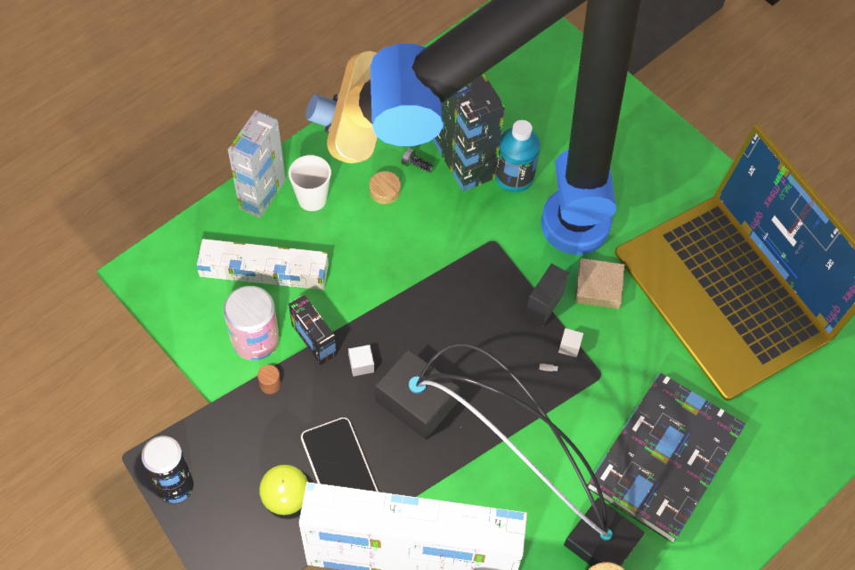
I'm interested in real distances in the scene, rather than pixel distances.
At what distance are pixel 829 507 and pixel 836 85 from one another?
104.7 cm

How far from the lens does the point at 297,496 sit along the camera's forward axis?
1.75 meters

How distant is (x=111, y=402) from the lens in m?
2.53

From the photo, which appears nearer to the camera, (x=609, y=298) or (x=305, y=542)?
(x=305, y=542)

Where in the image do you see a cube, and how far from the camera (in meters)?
(571,342), 1.906 meters

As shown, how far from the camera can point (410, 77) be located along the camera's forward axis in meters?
1.49

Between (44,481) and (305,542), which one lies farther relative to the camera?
(44,481)

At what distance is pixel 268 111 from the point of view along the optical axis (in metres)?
2.88

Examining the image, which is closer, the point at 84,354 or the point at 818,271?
the point at 818,271

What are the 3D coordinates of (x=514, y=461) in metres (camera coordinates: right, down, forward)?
(0.127, 0.260, 1.846)

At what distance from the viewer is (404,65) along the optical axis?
4.928 feet

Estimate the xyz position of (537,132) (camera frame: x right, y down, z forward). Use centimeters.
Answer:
(18.6, -25.8, 212.6)

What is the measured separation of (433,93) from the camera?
1.50m

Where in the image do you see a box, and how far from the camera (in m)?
(471, 133), 1.921 m

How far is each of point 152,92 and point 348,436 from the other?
1.35 m

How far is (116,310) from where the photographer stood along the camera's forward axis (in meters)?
2.63

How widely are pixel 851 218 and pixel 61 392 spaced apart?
173.7cm

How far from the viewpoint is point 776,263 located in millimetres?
1985

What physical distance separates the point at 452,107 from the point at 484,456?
1.757 feet
